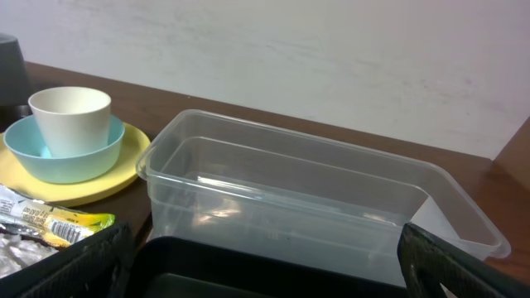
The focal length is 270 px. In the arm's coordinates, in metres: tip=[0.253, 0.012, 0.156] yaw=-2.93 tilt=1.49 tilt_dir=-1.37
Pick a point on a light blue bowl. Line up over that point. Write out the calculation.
Light blue bowl: pixel (69, 170)
Where the gripper would land: below the image
Offset right in the image ~ -0.198 m
Offset up in the image ~ 0.178 m
Image right, in the arm's axes = (cos(yaw), sin(yaw)) = (cos(-2.93), sin(-2.93)) = (-0.978, -0.210)
Image up, in the arm's axes = (-sin(yaw), cos(yaw)) = (0.210, -0.978)
Move = offset right * image right + offset up * image up = -0.198 * (-0.978, -0.210) + 0.178 * (0.210, -0.978) = (0.231, -0.133) m
Target = tip + move = (0.253, 0.012) + (0.231, -0.133) = (0.484, -0.121) m
Length of the move = sqrt(0.231**2 + (-0.133)**2) = 0.267 m
Lined up before the move (within 0.02 m)? 0.267 >= 0.02, so no
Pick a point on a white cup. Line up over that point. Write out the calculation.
White cup: pixel (55, 102)
Where the gripper would land: below the image
Offset right in the image ~ -0.230 m
Offset up in the image ~ 0.224 m
Image right, in the arm's axes = (cos(yaw), sin(yaw)) = (cos(-2.93), sin(-2.93)) = (-0.978, -0.210)
Image up, in the arm's axes = (-sin(yaw), cos(yaw)) = (0.210, -0.978)
Move = offset right * image right + offset up * image up = -0.230 * (-0.978, -0.210) + 0.224 * (0.210, -0.978) = (0.272, -0.171) m
Target = tip + move = (0.253, 0.012) + (0.272, -0.171) = (0.525, -0.159) m
Length of the move = sqrt(0.272**2 + (-0.171)**2) = 0.321 m
Lined up before the move (within 0.02 m)? 0.321 >= 0.02, so no
